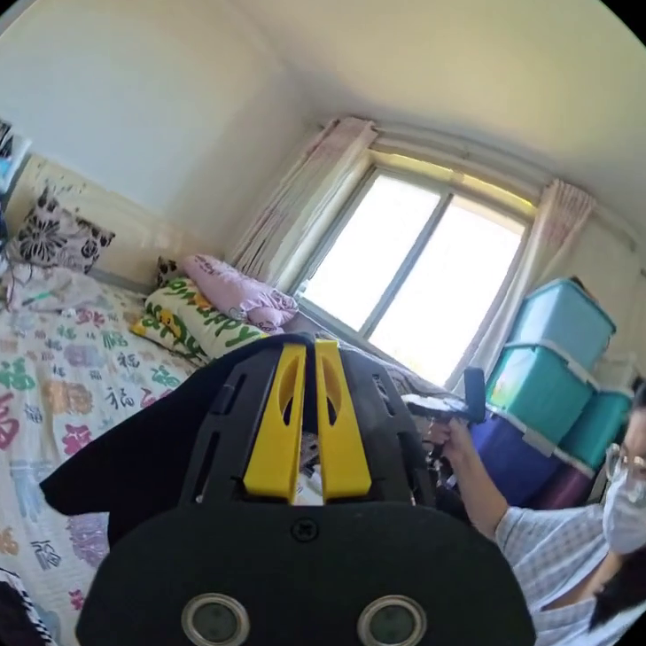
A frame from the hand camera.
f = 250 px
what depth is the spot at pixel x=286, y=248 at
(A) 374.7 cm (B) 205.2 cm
B
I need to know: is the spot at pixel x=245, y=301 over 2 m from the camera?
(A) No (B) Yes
A
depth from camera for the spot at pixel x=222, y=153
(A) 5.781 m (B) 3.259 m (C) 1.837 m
C
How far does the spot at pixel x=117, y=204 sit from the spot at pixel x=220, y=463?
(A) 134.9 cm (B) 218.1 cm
B
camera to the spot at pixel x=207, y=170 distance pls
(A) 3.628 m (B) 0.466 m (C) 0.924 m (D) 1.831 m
D
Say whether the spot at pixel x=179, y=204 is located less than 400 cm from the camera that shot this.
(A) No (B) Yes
B
